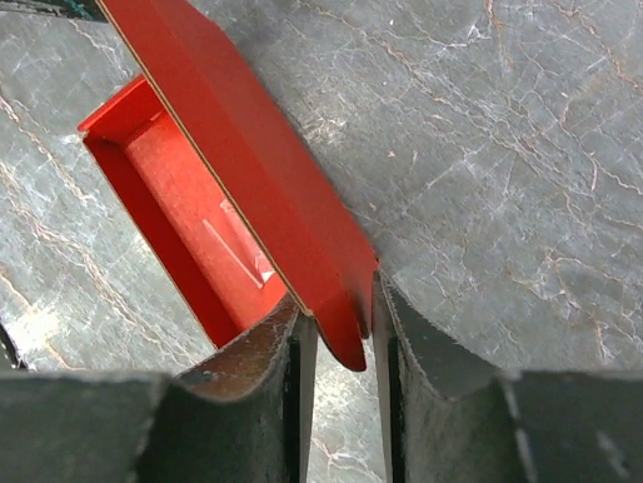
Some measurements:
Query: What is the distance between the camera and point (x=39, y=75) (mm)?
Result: roughly 258 millimetres
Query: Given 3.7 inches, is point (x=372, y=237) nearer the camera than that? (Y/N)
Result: N
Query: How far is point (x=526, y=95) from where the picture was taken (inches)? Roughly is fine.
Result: roughly 9 inches
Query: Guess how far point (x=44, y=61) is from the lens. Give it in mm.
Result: roughly 258 millimetres
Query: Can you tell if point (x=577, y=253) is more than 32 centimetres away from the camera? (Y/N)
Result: N
